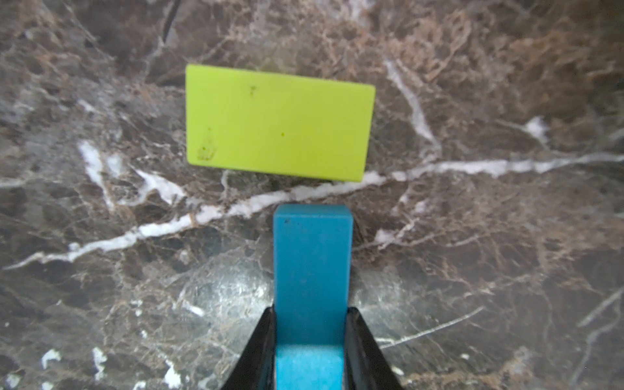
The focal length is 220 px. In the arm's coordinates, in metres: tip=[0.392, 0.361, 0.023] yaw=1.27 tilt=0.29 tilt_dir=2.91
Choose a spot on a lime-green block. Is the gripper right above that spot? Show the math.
Lime-green block: pixel (279, 123)
Where the gripper would land: (311, 320)
Offset right in the image ≈ -0.010 m
Offset up in the image ≈ 0.075 m
Image right, in the arm's axes = (cos(yaw), sin(yaw)) = (cos(1.27), sin(1.27)) = (0.296, 0.955)
Image up, in the arm's axes = (-sin(yaw), cos(yaw)) = (-0.955, 0.296)
Move = offset right × image right + offset up × image up = -0.010 × (0.296, 0.955) + 0.075 × (-0.955, 0.296) = (-0.075, 0.013) m
New position = tip + move = (0.392, 0.361) + (-0.075, 0.013) = (0.317, 0.374) m
Length of the move = √((-0.075)² + 0.013²) = 0.076 m
Lined up (within 0.02 m)? 0.076 ≥ 0.02, so no
